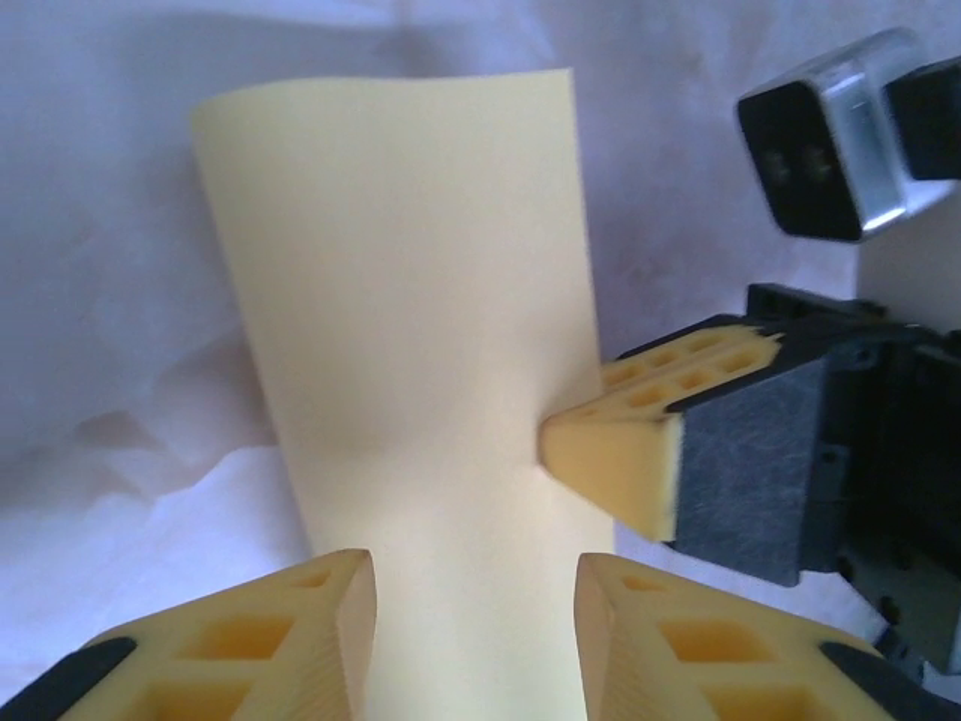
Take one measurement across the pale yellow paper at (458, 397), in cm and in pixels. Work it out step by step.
True span ~ 8.4 cm
Edges: (274, 416), (598, 383)
Span in the image = sqrt((598 - 274)**2 + (416 - 383)**2) = 326 px
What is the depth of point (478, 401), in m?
0.148
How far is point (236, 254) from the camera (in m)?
0.127
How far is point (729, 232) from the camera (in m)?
0.252
